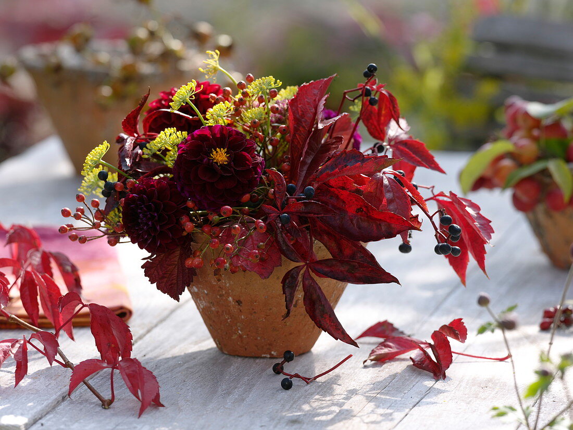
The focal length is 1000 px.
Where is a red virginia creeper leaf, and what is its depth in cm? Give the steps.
Location: (351, 270)
Opposite edges: (308, 265), (397, 280)
Apparent size = sqrt((397 - 308)^2 + (280 - 265)^2) = 90 px
Physical size ≈ 7.5 cm
Distance = focal length * physical size / apparent size = 1000 * 7.5 / 90 = 83.3 cm
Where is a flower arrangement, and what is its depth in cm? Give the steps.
Location: (270, 188)
Opposite edges: (84, 175), (476, 205)
Apparent size = sqrt((476 - 84)^2 + (205 - 175)^2) = 393 px
Physical size ≈ 33.5 cm
Distance = focal length * physical size / apparent size = 1000 * 33.5 / 393 = 85.2 cm
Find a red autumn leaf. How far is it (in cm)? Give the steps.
Location: (304, 119)
Opposite edges: (290, 179), (316, 80)
Apparent size = sqrt((316 - 290)^2 + (179 - 80)^2) = 102 px
Physical size ≈ 8.9 cm
Distance = focal length * physical size / apparent size = 1000 * 8.9 / 102 = 87.3 cm
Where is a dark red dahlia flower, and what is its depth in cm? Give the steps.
Location: (216, 166)
Opposite edges: (174, 177), (260, 156)
Apparent size = sqrt((260 - 174)^2 + (177 - 156)^2) = 89 px
Physical size ≈ 7.2 cm
Distance = focal length * physical size / apparent size = 1000 * 7.2 / 89 = 80.9 cm
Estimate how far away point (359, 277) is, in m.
0.834
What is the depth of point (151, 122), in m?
0.908
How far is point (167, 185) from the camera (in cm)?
84.1
